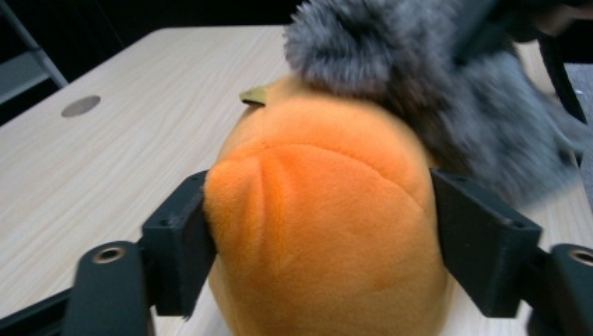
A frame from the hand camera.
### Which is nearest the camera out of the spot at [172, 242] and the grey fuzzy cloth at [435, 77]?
spot at [172, 242]

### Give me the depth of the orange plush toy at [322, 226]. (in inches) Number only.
2.8

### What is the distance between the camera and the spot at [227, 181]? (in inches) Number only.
2.9

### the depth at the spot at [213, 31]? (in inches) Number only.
19.9

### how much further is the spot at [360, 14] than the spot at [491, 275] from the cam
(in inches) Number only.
0.9

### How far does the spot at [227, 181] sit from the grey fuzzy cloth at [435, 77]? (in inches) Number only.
2.7

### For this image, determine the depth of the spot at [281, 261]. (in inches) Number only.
2.9

